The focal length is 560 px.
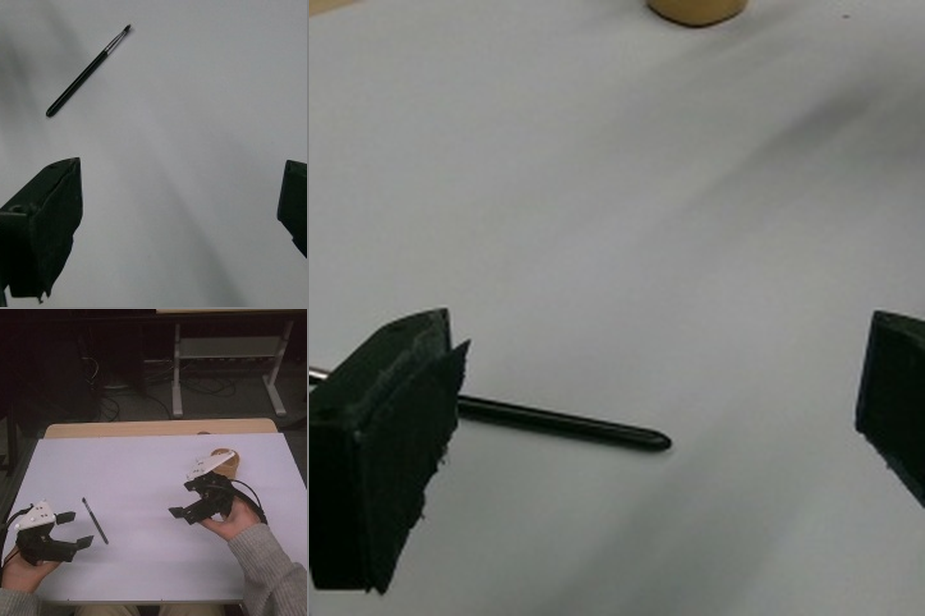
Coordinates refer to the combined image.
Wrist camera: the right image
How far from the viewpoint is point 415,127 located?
1.017 feet

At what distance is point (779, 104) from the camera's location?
1.140 feet

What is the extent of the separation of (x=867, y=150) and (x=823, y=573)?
0.791 ft

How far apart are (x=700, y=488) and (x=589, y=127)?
21.4cm

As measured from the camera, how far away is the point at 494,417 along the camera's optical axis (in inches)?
7.99

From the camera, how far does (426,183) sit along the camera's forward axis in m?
0.282

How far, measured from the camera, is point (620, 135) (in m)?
0.318

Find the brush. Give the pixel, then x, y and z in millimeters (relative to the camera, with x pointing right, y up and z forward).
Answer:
(489, 412), at (-47, -38, 203)

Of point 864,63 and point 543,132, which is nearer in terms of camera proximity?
point 543,132

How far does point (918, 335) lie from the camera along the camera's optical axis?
87 mm

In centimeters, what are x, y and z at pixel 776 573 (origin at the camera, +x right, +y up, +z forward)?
(5.2, -8.5, 17.9)

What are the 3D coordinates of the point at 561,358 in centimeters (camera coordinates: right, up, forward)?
(-2.2, -2.0, 22.3)

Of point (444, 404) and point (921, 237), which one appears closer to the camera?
point (444, 404)

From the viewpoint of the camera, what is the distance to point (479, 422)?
0.204 metres

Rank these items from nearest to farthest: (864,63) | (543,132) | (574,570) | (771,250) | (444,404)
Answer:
(444,404)
(574,570)
(771,250)
(543,132)
(864,63)

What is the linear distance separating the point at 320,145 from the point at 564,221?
0.143m

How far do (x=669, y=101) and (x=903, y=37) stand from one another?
208mm

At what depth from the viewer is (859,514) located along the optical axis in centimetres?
19.2
